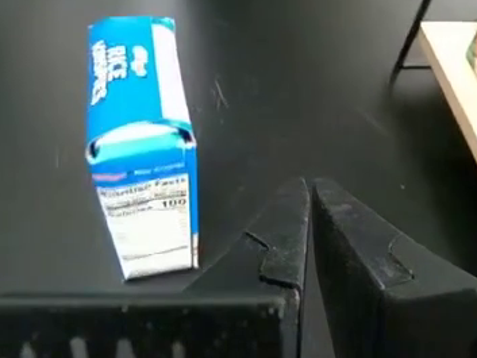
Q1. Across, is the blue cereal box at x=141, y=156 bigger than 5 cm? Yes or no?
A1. No.

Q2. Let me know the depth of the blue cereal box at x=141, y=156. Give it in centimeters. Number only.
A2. 15.9

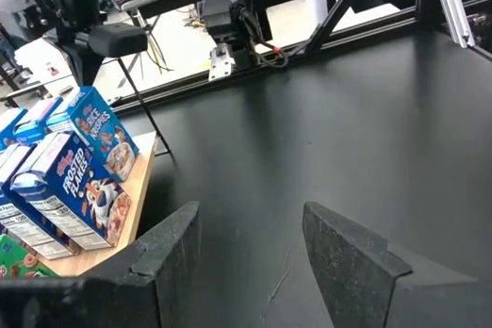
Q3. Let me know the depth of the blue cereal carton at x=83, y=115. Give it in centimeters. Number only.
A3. 37.6

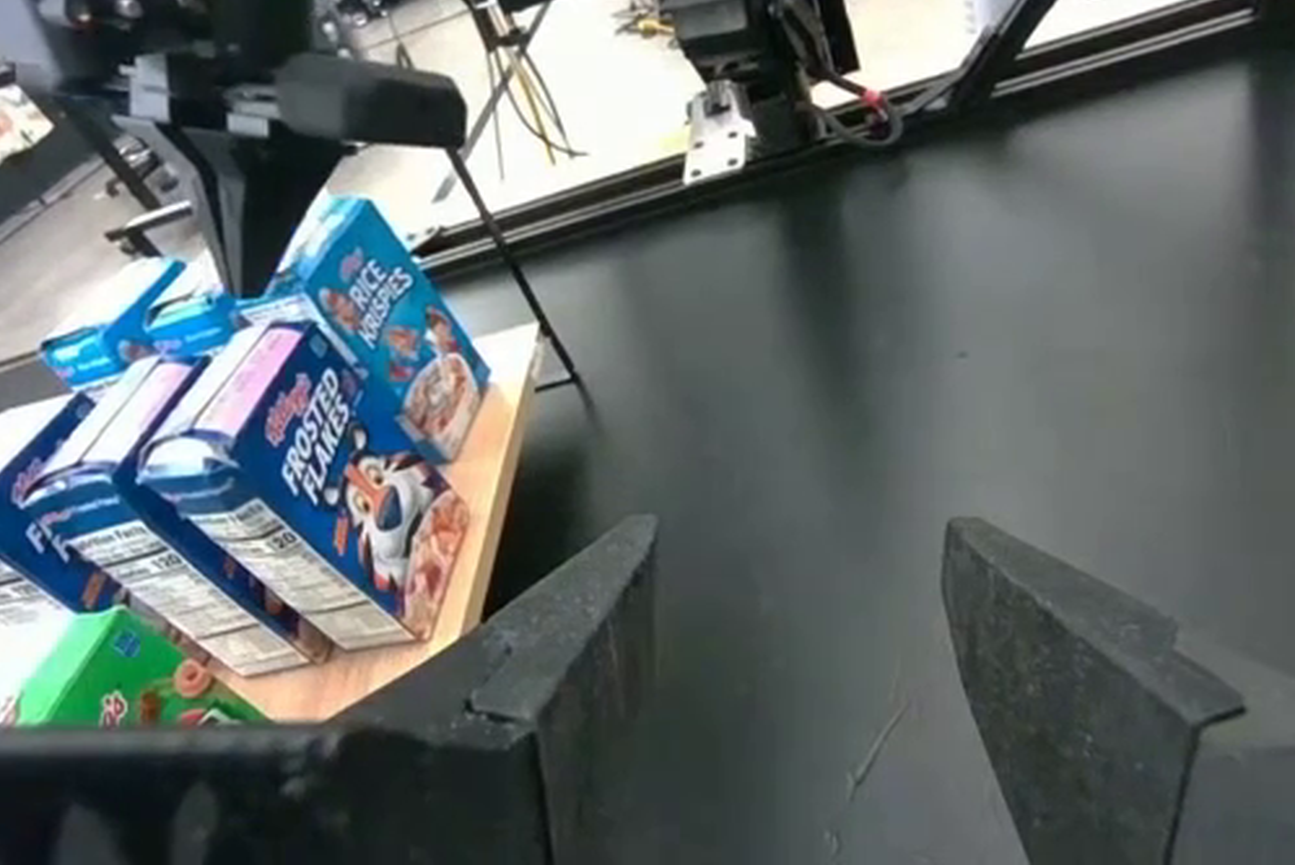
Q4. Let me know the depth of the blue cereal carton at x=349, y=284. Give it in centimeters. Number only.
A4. 37.7

